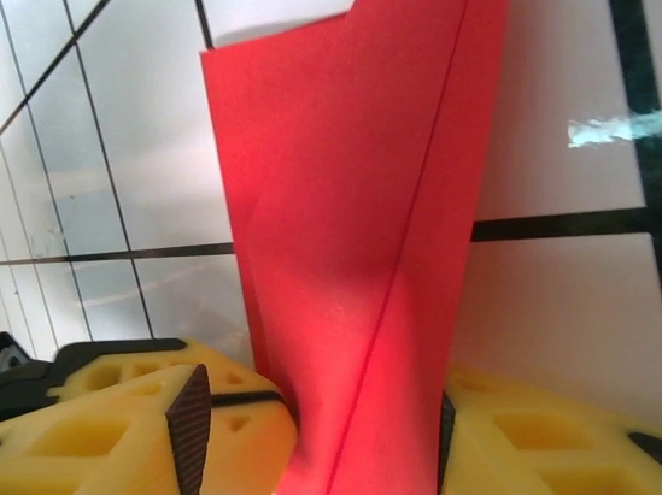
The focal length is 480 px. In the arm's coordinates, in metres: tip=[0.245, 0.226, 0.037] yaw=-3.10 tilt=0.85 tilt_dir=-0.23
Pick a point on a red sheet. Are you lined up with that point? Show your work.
Red sheet: at (351, 118)
Spot straight below the gripper: (363, 355)
Error right in the picture ≈ -0.005 m
Error up in the picture ≈ 0.051 m
Picture right, in the arm's axes = (cos(yaw), sin(yaw)) = (cos(-3.10), sin(-3.10)) = (-0.999, -0.042)
Picture up, in the arm's axes = (-sin(yaw), cos(yaw)) = (0.042, -0.999)
Move = error right × picture right + error up × picture up = -0.005 × (-0.999, -0.042) + 0.051 × (0.042, -0.999) = (0.007, -0.051) m
Goal = tip + move = (0.245, 0.226) + (0.007, -0.051) = (0.252, 0.175) m
Distance to move = √(0.007² + (-0.051)²) = 0.051 m
Lined up (within 0.02 m)? 0.051 ≥ 0.02, so no
